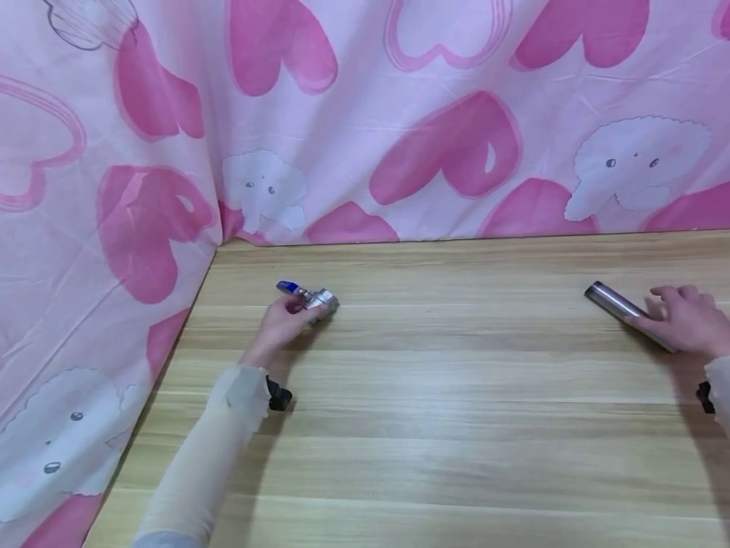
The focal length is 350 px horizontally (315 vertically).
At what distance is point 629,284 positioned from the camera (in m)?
0.543

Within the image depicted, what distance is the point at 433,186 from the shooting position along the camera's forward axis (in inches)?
23.35

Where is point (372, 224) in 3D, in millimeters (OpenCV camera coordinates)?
(17, -103, 663)

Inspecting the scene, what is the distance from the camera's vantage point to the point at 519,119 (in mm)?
490

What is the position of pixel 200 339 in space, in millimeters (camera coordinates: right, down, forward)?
(-280, 125, 642)

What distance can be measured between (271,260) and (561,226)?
553mm

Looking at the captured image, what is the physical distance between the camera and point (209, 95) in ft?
1.687

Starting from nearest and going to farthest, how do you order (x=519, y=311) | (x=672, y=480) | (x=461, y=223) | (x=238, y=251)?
(x=672, y=480), (x=519, y=311), (x=461, y=223), (x=238, y=251)

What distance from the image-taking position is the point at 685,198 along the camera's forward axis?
1.756ft

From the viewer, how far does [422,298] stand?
23.93 inches

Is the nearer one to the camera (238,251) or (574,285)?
(574,285)

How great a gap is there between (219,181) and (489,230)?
490 millimetres

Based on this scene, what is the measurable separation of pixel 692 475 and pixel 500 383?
0.248m

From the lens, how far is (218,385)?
0.453 meters

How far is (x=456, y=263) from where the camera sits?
64.3 centimetres

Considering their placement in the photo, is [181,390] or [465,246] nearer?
[181,390]

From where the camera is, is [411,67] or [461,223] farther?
[461,223]

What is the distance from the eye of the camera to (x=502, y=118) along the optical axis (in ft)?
1.617

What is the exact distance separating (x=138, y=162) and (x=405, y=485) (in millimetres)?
606

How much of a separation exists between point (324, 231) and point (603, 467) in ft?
1.921

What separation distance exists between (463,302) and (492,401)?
0.580ft

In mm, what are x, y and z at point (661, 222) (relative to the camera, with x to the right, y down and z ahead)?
(529, -101, 582)

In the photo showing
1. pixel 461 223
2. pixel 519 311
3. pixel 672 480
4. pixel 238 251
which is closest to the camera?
pixel 672 480
